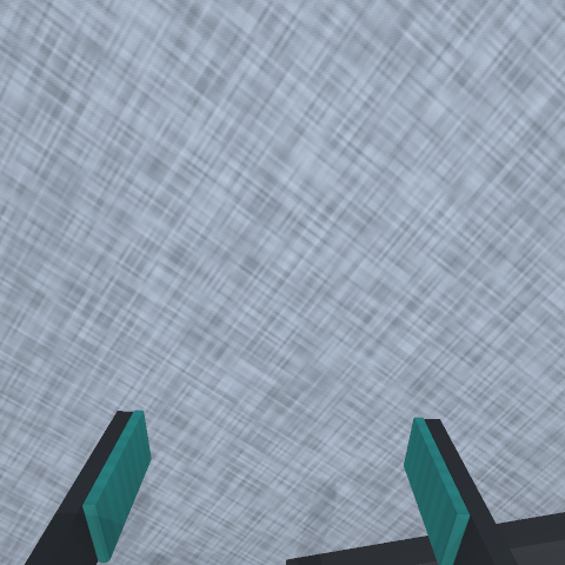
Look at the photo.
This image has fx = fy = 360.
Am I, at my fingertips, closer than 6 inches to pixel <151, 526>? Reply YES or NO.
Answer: YES.
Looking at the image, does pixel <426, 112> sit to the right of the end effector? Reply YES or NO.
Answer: YES.
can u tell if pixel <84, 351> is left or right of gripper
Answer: Left.
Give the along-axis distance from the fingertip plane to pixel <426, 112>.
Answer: 0.053 meters.
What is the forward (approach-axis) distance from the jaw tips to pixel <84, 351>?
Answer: 0.040 meters.
